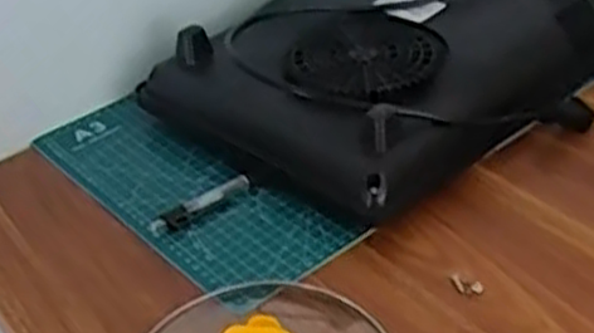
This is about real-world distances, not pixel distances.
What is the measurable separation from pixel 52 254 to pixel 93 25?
23.7cm

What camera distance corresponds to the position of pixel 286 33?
2.408ft

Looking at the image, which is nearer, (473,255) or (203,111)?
(473,255)

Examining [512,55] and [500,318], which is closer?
[500,318]

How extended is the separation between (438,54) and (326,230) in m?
0.173

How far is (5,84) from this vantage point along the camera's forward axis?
29.59 inches

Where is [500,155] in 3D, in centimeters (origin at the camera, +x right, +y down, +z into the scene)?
(15.1, -0.9, 68.2)

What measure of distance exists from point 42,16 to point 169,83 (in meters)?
0.116

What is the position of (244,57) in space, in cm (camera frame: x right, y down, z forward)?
(-4.1, -8.7, 71.6)

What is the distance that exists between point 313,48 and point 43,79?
0.245 meters

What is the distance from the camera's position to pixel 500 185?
0.650 m

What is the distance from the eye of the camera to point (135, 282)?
60.1cm

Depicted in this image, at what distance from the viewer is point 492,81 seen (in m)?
0.701

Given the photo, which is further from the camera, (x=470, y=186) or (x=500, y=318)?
(x=470, y=186)

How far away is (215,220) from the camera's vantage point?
65.4cm

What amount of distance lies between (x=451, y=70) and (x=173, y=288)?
273 mm

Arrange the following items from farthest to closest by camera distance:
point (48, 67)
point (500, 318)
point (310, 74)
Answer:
1. point (48, 67)
2. point (310, 74)
3. point (500, 318)

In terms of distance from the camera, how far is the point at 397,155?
0.628 m

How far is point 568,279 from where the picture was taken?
574mm

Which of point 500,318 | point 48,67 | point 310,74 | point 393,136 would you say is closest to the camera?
point 500,318

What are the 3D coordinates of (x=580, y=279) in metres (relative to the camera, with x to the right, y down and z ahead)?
(0.176, 0.070, 0.573)

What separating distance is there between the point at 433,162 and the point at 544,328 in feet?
0.498

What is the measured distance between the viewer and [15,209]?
681 millimetres
